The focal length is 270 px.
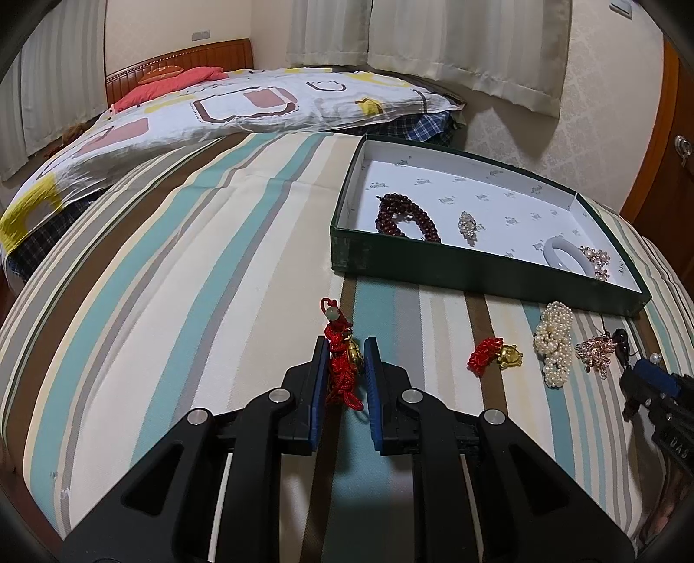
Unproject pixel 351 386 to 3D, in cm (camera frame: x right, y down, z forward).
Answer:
(0.2, 4.4, 10.5)

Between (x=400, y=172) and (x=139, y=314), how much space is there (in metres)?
0.296

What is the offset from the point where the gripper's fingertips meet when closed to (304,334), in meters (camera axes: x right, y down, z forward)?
(-0.023, -0.005, 0.013)

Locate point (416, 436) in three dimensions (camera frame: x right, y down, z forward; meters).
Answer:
(0.018, 0.042, 0.060)

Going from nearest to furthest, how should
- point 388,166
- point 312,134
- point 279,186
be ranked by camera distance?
point 279,186, point 388,166, point 312,134

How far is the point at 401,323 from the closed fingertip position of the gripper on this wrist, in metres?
0.039

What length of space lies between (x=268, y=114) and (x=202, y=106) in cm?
17.8

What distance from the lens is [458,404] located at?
118 millimetres

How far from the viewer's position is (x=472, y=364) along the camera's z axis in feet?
0.418

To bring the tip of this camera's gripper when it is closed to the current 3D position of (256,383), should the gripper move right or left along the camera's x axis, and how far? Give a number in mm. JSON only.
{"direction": "left", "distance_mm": 45}

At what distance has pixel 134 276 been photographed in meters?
0.161

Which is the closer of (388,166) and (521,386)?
(521,386)

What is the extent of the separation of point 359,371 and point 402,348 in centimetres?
4.0

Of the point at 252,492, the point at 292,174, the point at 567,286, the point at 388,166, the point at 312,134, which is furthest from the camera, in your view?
the point at 312,134

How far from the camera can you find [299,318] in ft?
0.493

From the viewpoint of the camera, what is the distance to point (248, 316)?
5.83 inches

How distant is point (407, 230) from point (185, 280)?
17.4 cm

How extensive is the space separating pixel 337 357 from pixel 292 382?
1.22 inches

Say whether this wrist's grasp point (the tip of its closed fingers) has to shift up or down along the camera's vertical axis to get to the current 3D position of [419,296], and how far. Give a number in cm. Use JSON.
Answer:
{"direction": "up", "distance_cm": 2.4}

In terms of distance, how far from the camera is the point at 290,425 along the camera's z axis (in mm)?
64

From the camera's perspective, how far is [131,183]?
285 mm

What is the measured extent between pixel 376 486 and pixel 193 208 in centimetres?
26.4

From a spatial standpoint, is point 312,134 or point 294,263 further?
point 312,134

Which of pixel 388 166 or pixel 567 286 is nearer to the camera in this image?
pixel 567 286

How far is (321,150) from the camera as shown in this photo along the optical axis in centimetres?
33.0

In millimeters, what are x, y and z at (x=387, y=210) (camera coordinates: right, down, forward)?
(32, -55, 209)

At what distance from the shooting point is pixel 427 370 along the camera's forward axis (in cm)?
13.2
